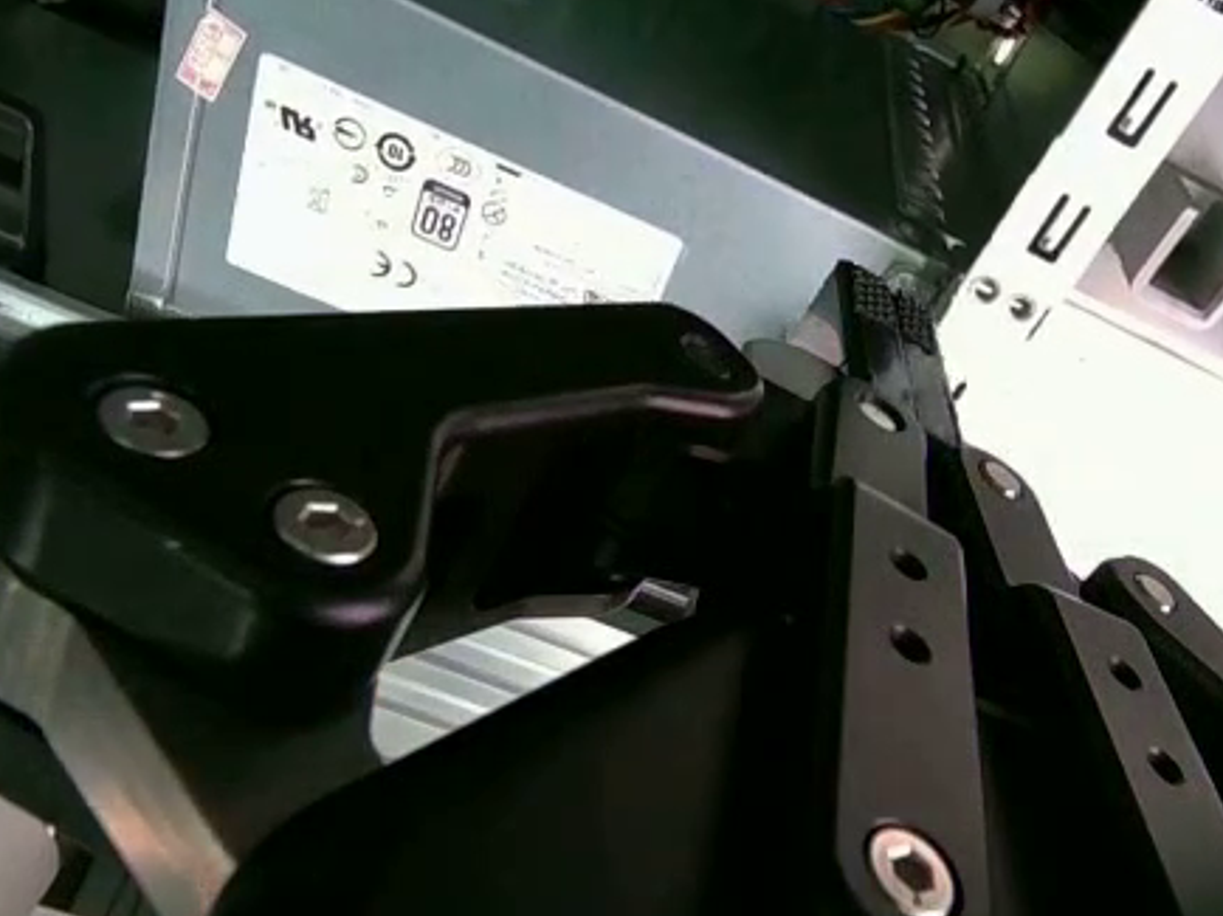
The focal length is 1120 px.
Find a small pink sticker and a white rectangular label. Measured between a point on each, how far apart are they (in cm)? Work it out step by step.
Small pink sticker: at (212, 49), depth ~ 18.7 cm
White rectangular label: at (370, 209), depth ~ 20.3 cm
Offset across the image ~ 3.1 cm
Depth offset = 20.3 - 18.7 = 1.6 cm
Straight-line distance = sqrt(offset across the image**2 + depth offset**2) = sqrt(3.1**2 + 1.6**2) = 3.5 cm
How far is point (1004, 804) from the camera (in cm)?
9.2
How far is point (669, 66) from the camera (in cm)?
21.6
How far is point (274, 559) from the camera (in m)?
0.07
